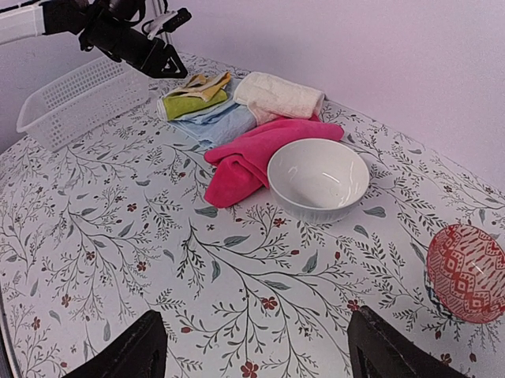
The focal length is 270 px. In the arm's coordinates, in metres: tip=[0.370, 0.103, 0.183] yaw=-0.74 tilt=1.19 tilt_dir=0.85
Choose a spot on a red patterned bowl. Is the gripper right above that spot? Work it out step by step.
Red patterned bowl: pixel (465, 260)
Spot straight below the gripper: (268, 364)
Offset right in the picture: about 0.243 m
Offset up in the picture: about 0.073 m
Picture right, in the arm's axes = (cos(yaw), sin(yaw)) = (cos(-0.74), sin(-0.74)) = (0.738, -0.674)
Picture up, in the arm's axes = (-sin(yaw), cos(yaw)) = (0.674, 0.738)
Move = offset right * picture right + offset up * picture up = 0.243 * (0.738, -0.674) + 0.073 * (0.674, 0.738) = (0.229, -0.110) m
Target = tip + move = (0.370, 0.103) + (0.229, -0.110) = (0.599, -0.007) m
Length of the move = sqrt(0.229^2 + (-0.110)^2) = 0.254 m
Lined up (within 0.02 m)? 0.254 >= 0.02, so no
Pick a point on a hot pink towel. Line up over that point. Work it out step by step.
Hot pink towel: pixel (241, 161)
Spot straight below the gripper: (268, 364)
Offset right in the picture: about -0.021 m
Offset up in the picture: about 0.218 m
Picture right, in the arm's axes = (cos(yaw), sin(yaw)) = (cos(-0.74), sin(-0.74)) = (0.738, -0.674)
Picture up, in the arm's axes = (-sin(yaw), cos(yaw)) = (0.674, 0.738)
Move = offset right * picture right + offset up * picture up = -0.021 * (0.738, -0.674) + 0.218 * (0.674, 0.738) = (0.131, 0.175) m
Target = tip + move = (0.370, 0.103) + (0.131, 0.175) = (0.501, 0.278) m
Length of the move = sqrt(0.131^2 + 0.175^2) = 0.219 m
Lined up before the move (within 0.02 m)? 0.219 >= 0.02, so no
